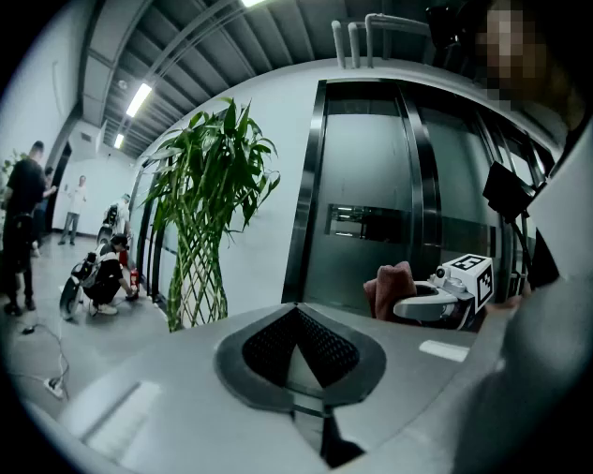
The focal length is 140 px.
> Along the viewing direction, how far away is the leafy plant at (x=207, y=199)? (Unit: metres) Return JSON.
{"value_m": 0.535}
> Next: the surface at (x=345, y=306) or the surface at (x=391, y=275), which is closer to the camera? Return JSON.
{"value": "surface at (x=391, y=275)"}
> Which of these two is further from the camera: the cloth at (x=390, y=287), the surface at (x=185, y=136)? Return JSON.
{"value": "surface at (x=185, y=136)"}
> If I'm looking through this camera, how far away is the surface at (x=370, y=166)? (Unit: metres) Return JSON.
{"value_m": 0.801}
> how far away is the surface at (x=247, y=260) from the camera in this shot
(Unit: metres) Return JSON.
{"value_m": 0.907}
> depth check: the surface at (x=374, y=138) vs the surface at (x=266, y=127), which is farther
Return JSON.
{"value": "surface at (x=266, y=127)"}
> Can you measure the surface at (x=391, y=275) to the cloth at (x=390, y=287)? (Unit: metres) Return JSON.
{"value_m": 0.015}
